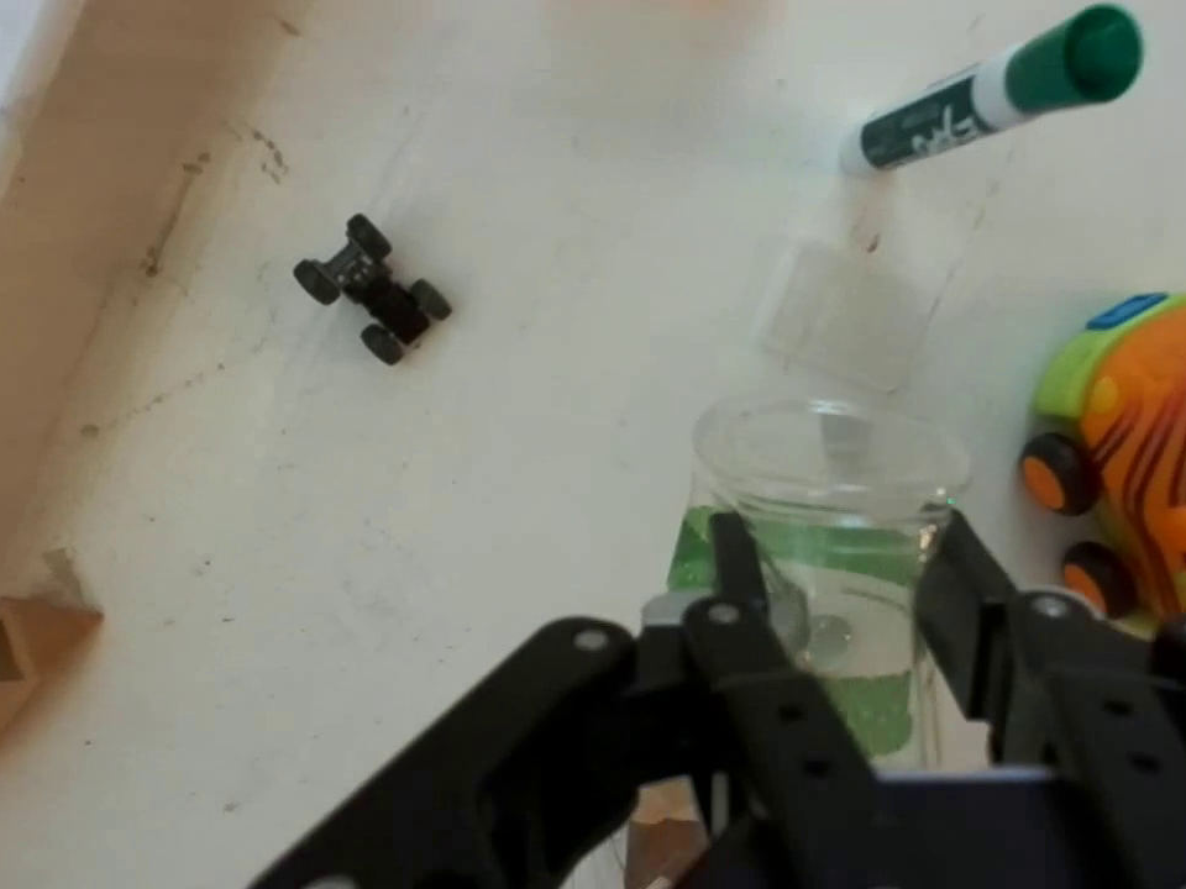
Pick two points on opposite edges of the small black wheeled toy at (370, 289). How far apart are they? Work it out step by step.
True size: about 3.1 cm
Edge pixels: (336, 254), (418, 338)
Size in the image = sqrt((418 - 336)^2 + (338 - 254)^2) = 117 px
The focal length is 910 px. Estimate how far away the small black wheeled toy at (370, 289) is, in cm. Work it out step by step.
Distance from the camera = focal length * true size / size in the image = 910 * 3.1 / 117 = 24.1 cm
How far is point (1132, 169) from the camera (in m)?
0.31
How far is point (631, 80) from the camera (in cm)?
27.1
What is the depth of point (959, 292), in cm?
30.3
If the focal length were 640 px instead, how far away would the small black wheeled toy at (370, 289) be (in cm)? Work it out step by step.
Distance from the camera = focal length * true size / size in the image = 640 * 3.1 / 117 = 17.0 cm
